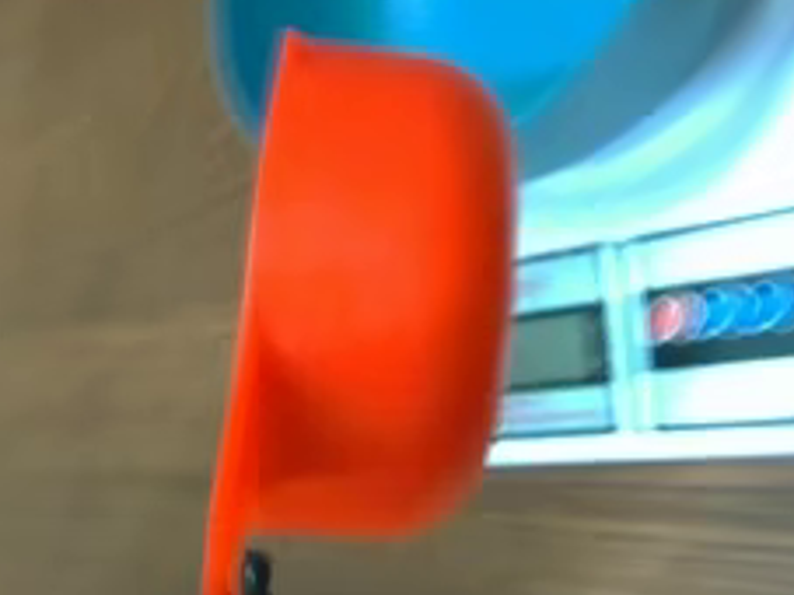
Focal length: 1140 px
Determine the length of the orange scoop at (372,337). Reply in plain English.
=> At its longest, the orange scoop at (372,337) measures roughly 50 mm.
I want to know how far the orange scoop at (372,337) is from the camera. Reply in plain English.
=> The photo places the orange scoop at (372,337) at a depth of 104 mm.
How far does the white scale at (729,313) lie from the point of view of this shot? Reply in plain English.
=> The white scale at (729,313) lies at roughly 304 mm from the camera.
